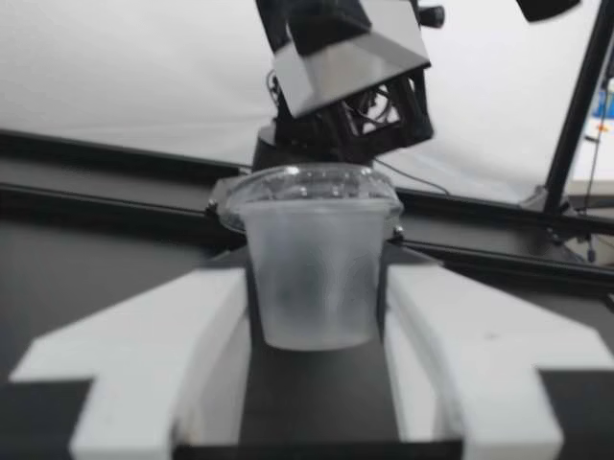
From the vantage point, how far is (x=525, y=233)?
70.5 cm

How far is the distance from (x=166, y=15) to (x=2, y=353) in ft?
1.877

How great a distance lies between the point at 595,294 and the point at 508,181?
0.948ft

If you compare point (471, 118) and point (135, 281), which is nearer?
point (135, 281)

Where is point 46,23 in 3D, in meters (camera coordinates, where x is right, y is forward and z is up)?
(-0.355, 0.776, 0.259)

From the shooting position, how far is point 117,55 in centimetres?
81.8

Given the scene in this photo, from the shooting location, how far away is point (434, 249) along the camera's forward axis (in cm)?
58.6

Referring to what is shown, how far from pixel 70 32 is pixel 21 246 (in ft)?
1.328

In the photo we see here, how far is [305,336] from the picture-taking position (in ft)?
0.365

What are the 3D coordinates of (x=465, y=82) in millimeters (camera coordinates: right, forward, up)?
(183, 804, 190)

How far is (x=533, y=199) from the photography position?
2.488 ft

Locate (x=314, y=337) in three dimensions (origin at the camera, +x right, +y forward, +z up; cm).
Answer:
(-0.2, 11.1, -2.0)

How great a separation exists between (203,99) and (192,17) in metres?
0.112

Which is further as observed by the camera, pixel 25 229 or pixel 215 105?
pixel 215 105

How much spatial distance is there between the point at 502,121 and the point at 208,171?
0.389 m

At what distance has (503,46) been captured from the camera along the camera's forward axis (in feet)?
2.540

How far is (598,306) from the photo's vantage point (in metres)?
0.552

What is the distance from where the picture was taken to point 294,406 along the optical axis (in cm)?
36.4

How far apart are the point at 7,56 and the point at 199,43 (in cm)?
24.3

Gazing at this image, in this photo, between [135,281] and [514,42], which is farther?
[514,42]

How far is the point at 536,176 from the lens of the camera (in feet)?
2.703
